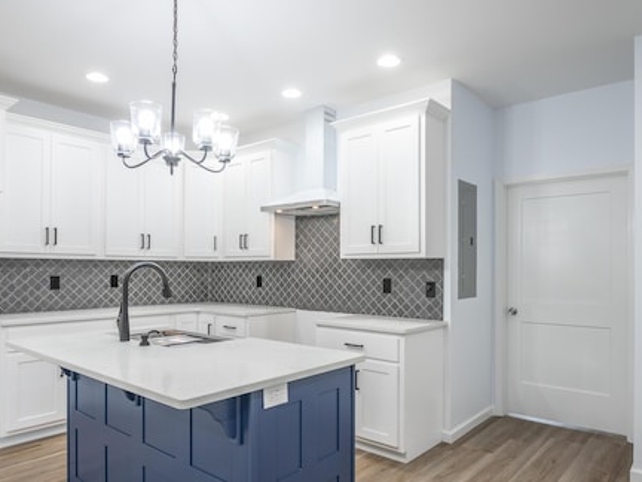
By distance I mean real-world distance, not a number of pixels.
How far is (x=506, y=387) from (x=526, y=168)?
192 cm

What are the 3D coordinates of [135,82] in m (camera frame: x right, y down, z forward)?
(-1.43, -1.22, 3.70)

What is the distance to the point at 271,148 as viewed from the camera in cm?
458

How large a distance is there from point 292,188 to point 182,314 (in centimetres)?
162

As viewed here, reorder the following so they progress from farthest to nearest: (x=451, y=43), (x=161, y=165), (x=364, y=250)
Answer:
(x=161, y=165) → (x=364, y=250) → (x=451, y=43)

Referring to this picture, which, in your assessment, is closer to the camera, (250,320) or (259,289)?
(250,320)

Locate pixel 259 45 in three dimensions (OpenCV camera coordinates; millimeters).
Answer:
(-400, -1247, 3121)

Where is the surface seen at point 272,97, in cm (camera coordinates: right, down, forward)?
(-41, -120, 409)

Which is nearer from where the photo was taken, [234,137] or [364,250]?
[234,137]

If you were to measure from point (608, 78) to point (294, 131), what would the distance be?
265 centimetres

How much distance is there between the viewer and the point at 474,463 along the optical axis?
10.6 feet

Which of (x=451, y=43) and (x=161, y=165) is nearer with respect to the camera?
(x=451, y=43)

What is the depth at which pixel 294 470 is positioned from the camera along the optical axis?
6.12 ft

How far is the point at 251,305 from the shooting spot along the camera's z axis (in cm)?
506

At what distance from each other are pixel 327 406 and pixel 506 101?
3244 mm

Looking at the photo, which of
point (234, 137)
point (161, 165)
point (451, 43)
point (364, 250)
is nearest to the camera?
point (234, 137)

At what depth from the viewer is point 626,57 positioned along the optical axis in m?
3.34

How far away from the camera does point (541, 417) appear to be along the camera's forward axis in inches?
162

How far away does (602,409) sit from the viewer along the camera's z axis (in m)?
3.84

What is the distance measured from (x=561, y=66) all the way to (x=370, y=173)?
1485 millimetres

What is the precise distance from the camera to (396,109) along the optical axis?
3589 mm

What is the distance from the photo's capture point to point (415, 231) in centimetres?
352

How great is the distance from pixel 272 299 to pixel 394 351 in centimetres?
199
